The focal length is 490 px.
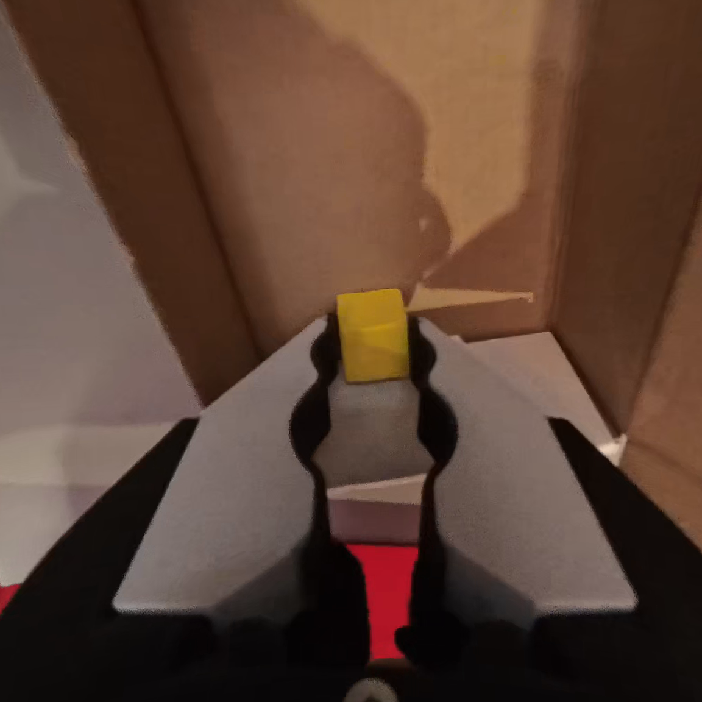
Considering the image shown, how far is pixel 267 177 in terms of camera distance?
13.6 cm

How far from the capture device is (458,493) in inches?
3.04

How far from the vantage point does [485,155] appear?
0.440 ft

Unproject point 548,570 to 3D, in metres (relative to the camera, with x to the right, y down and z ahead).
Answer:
(0.027, 0.030, 0.064)

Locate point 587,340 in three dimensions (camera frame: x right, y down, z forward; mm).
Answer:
(70, -3, 141)

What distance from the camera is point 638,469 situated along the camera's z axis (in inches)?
4.85

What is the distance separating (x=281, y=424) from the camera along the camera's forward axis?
3.67 inches

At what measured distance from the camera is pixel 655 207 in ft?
0.330

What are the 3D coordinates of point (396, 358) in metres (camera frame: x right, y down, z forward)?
(0.014, 0.002, 0.143)

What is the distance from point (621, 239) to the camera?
116 mm

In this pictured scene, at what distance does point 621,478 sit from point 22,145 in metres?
0.153

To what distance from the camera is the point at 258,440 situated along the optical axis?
9.0 centimetres

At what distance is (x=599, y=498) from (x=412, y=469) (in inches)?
2.35

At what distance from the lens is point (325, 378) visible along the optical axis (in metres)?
0.128
